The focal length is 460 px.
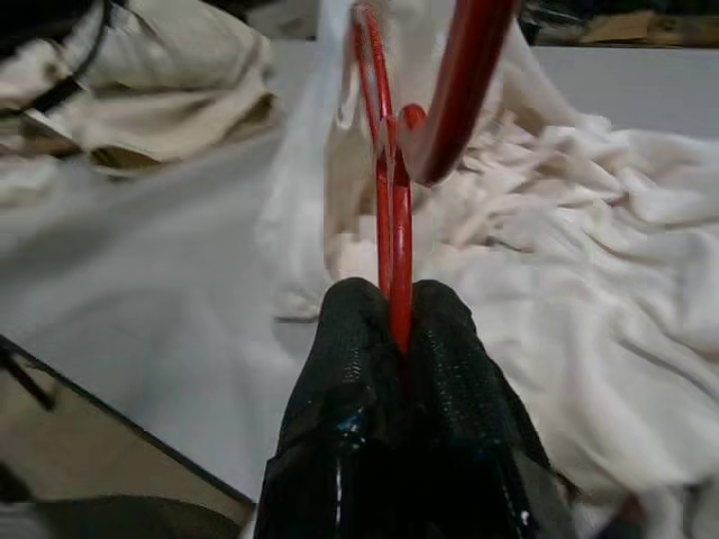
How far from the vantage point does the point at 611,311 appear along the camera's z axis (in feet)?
0.60

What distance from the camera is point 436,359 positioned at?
0.07 m

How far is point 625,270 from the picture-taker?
0.664ft

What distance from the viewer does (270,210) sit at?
25.2 centimetres

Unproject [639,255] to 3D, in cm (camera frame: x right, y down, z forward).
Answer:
(13.0, -0.6, 20.5)

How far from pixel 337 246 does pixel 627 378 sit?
0.521ft

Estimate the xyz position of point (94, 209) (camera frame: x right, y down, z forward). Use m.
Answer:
(-0.264, -0.058, 0.446)

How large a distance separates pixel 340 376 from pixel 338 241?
20.5 centimetres

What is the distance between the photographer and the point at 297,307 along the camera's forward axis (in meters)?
0.27

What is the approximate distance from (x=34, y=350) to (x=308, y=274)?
0.656 ft

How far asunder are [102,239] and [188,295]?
14.0 cm

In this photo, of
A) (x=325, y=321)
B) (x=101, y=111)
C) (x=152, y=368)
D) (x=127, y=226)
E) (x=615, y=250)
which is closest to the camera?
(x=325, y=321)

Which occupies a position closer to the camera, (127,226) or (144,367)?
(144,367)

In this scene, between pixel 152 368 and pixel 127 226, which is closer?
pixel 152 368

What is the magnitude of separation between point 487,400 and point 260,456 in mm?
183

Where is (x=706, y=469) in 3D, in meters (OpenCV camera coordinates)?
(0.107, 0.062, 0.137)

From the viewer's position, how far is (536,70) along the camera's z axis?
11.64 inches

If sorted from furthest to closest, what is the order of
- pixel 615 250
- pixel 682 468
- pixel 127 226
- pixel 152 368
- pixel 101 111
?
pixel 101 111 → pixel 127 226 → pixel 152 368 → pixel 615 250 → pixel 682 468

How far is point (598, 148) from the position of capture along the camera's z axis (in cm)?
26.5

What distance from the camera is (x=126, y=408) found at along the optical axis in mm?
248

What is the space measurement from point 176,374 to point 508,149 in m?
0.26

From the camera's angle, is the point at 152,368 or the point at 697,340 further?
the point at 152,368

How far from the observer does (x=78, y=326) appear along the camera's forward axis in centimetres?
30.8
